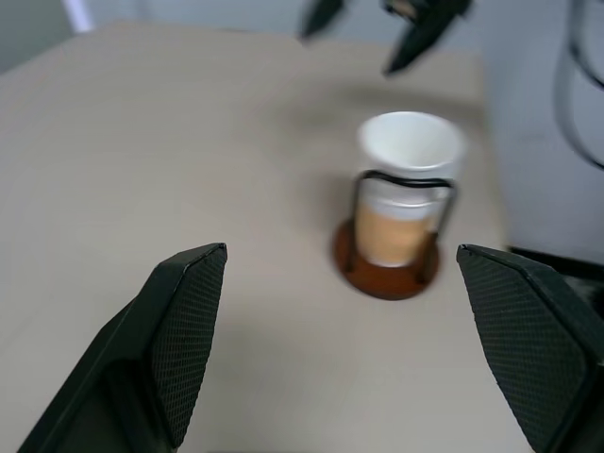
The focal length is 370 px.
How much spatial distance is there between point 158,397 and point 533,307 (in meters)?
0.070

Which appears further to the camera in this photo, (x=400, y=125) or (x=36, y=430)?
(x=400, y=125)

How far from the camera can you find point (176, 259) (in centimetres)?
8.2

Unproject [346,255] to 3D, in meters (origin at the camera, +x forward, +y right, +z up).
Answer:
(0.339, 0.040, -0.025)

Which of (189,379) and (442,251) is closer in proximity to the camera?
(189,379)

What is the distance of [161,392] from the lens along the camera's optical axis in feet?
0.206

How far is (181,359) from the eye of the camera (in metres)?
0.071

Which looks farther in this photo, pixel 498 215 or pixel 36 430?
pixel 498 215

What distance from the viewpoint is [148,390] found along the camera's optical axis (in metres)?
0.060

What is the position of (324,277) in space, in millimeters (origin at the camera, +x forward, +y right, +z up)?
(336, 20, -45)

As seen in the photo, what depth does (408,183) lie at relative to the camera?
252 millimetres

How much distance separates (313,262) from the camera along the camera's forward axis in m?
0.346

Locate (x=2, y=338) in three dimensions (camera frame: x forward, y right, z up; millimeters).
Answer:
(300, -245, -91)

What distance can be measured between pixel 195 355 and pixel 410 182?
20.6 centimetres

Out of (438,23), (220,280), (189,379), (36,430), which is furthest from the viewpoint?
(438,23)

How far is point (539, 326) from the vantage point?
0.068 meters

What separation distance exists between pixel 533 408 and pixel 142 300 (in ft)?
0.252

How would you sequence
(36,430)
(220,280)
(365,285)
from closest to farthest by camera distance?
(36,430), (220,280), (365,285)

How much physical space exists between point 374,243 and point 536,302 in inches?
9.51

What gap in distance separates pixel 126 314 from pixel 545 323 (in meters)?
0.075

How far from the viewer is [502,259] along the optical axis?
3.23 inches

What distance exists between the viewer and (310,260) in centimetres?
34.8
